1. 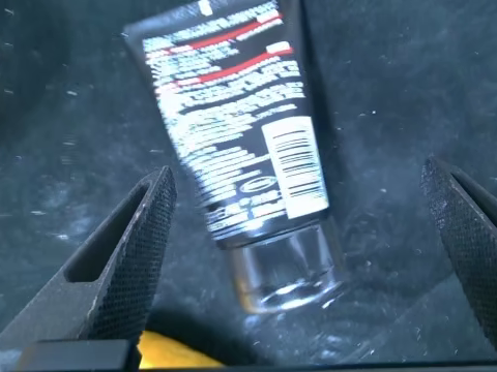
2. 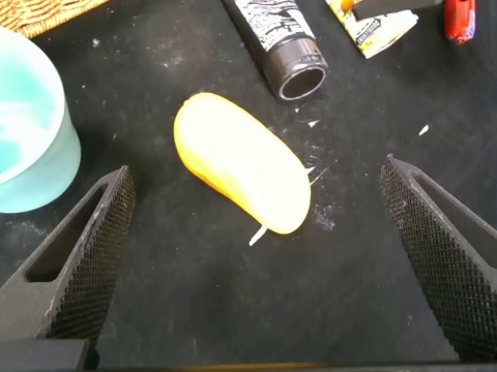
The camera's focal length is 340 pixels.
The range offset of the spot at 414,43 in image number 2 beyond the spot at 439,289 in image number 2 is 286 mm.
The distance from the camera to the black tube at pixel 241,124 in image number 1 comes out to 128 mm.
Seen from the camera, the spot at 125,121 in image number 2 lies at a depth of 251 mm.
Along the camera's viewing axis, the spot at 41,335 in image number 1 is 65 mm out.
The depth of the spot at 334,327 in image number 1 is 173 mm.
